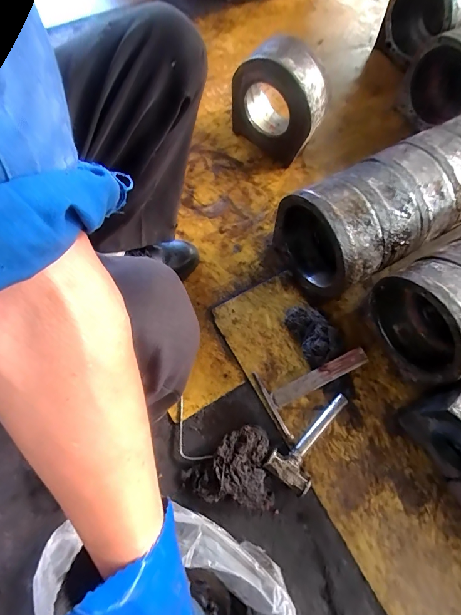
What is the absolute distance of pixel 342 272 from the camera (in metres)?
0.648

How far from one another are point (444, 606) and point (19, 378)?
83.0 cm

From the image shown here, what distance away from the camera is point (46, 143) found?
0.177 m

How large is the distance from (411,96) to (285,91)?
13.98 inches

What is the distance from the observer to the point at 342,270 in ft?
2.116

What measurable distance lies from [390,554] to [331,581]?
0.407 ft

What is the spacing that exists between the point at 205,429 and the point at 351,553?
13.97 inches

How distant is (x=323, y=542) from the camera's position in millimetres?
656

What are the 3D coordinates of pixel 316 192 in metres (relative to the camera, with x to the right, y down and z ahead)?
(0.154, -0.206, 0.627)

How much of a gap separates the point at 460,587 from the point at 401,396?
346 millimetres

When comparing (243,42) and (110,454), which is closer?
(110,454)

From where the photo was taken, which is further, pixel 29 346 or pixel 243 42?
pixel 243 42

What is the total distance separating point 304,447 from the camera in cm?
68.4

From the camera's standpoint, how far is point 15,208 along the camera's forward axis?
0.519ft

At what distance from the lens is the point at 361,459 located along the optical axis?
70.6 centimetres

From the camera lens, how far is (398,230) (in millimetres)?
633

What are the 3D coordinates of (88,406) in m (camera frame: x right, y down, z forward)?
(-0.085, 0.060, 0.211)

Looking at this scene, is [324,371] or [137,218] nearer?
[137,218]

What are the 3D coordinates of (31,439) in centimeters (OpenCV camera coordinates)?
(-12.4, 8.2, 21.7)

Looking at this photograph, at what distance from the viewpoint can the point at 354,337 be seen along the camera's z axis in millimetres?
797

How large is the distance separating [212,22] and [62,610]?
1.139m

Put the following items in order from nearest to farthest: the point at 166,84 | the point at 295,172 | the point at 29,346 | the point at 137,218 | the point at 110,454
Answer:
the point at 29,346 < the point at 110,454 < the point at 166,84 < the point at 137,218 < the point at 295,172

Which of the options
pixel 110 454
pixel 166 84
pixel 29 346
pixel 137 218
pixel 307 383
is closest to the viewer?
pixel 29 346
